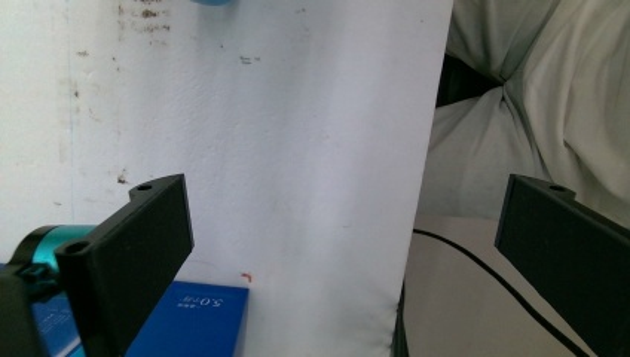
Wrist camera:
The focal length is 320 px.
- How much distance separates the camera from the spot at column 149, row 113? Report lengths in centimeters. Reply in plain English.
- That's 26.2 centimeters.
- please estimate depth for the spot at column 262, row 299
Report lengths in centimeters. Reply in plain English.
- It's roughly 29.9 centimeters from the lens.
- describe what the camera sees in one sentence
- Between two black gripper fingers there's a scuffed white surface with a blue printed item and a teal and black object at lower left, and grey fabric and a black cable on the right.
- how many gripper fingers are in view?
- Two gripper fingers are in view.
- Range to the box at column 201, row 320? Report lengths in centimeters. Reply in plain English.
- I'd say 24.0 centimeters.
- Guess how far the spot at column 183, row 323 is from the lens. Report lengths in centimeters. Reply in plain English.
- Around 23.4 centimeters.
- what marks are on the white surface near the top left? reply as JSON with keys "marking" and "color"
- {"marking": "smudges and specks", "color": "dark brown"}
